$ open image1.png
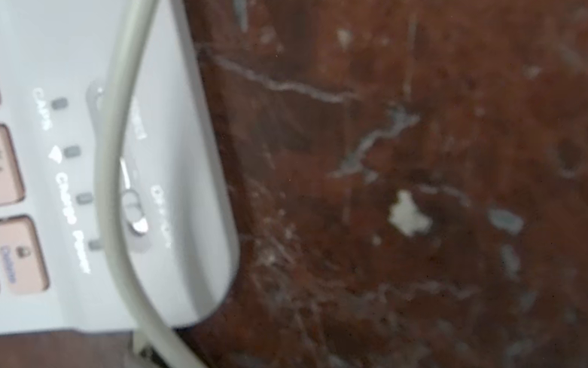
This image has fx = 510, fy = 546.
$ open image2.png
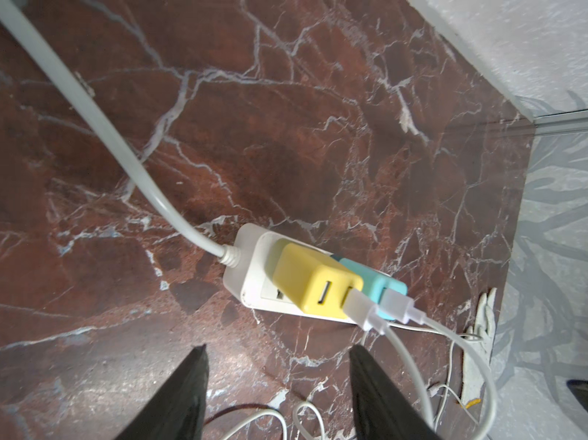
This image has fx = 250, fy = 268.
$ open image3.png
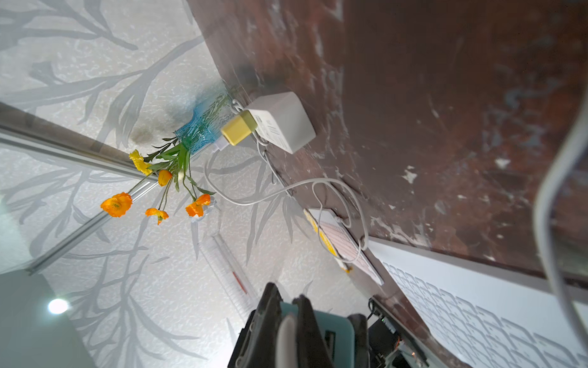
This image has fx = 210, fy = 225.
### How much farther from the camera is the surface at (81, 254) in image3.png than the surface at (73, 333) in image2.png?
66.7cm

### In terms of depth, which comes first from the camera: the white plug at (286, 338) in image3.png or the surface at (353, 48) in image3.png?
The white plug at (286, 338) in image3.png

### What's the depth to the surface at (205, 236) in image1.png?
About 8.7cm

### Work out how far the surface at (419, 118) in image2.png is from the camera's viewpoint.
About 29.1cm

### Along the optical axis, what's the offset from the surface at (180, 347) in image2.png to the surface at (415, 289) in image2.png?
About 17.3cm

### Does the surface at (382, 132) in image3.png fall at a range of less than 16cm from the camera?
Yep

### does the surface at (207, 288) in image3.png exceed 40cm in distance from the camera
Yep

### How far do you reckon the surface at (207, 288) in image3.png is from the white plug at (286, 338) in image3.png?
About 88.4cm

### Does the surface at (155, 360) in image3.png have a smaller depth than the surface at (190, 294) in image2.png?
Nope

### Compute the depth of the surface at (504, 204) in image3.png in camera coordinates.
About 8.9cm

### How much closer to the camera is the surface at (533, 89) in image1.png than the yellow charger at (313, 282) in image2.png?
4.5cm

